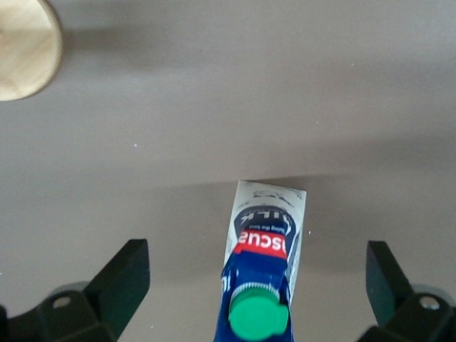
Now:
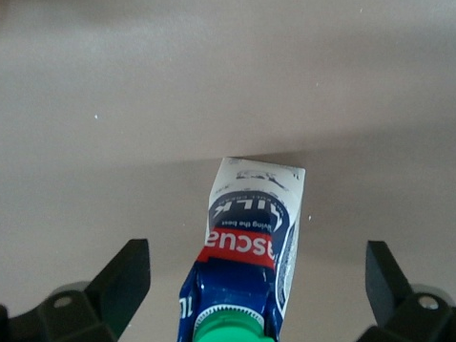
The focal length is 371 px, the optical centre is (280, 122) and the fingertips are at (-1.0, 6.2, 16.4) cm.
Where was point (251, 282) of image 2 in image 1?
[271, 268]
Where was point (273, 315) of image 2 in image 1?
[286, 292]
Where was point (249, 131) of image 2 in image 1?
[261, 159]
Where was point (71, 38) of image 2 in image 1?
[119, 82]
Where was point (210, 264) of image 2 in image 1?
[242, 255]
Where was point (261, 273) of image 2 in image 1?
[278, 262]
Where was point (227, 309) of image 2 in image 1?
[255, 286]
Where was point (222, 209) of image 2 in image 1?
[247, 218]
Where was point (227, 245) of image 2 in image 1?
[254, 242]
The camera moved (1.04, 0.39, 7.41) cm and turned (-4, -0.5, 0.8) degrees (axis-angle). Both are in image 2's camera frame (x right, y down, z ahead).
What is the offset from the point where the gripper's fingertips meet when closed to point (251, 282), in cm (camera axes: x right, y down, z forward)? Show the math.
In image 1: (271, 268)
Lens distortion: small
With the camera's turn undone = (271, 268) rotated by (4, 0.5, -0.8) degrees = (276, 239)
Shift in y = 239 − 282 = -43 px
Pixels from centre = 239 − 122 = 117 px
Depth = (focal length × move down − pixels from centre × move ahead) ÷ shift = (371 × 0.39 − 117 × 7.41) ÷ (-43) = (144.69 − 866.97) ÷ (-43) = -722.28 ÷ (-43) = 16.8 cm
Right of the camera = (x − centre x) × depth ÷ focal length = (251 − 280) × 16.8 ÷ 371 = -1.3 cm
Down from the camera = (y − centre y) × depth ÷ focal length = (282 − 122) × 16.8 ÷ 371 = 7.2 cm
From the fingertips = (right, down, depth) − fingertips = (-1.3, 7.2, 16.8) − (-1.0, 6.2, 16.4) = (-0.3, 1.0, 0.4) cm
Between the fingers? maybe
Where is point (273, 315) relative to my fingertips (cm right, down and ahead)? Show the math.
In image 1: (286, 292)
Lens distortion: small
With the camera's turn undone = (286, 292) rotated by (4, 0.5, -0.8) degrees = (291, 261)
Shift in y = 261 − 315 = -54 px
Pixels from centre = 261 − 122 = 139 px
Depth = (focal length × move down − pixels from centre × move ahead) ÷ shift = (371 × 0.39 − 139 × 7.41) ÷ (-54) = (144.69 − 1029.99) ÷ (-54) = -885.3 ÷ (-54) = 16.4 cm
Right of the camera = (x − centre x) × depth ÷ focal length = (273 − 280) × 16.4 ÷ 371 = -0.3 cm
Down from the camera = (y − centre y) × depth ÷ focal length = (315 − 122) × 16.4 ÷ 371 = 8.5 cm
From the fingertips = (right, down, depth) − fingertips = (-0.3, 8.5, 16.4) − (-1.0, 6.2, 16.4) = (0.7, 2.3, 0.0) cm
Between the fingers? no
